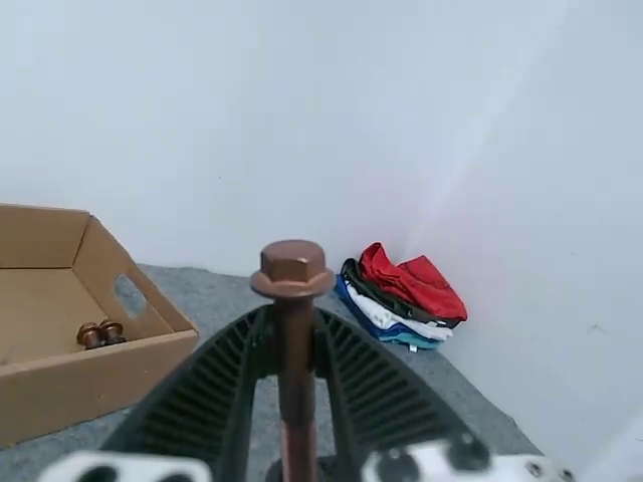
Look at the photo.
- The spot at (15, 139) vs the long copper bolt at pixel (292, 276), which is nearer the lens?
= long copper bolt at pixel (292, 276)
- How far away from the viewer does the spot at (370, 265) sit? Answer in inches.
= 29.9
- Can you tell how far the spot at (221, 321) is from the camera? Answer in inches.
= 20.5
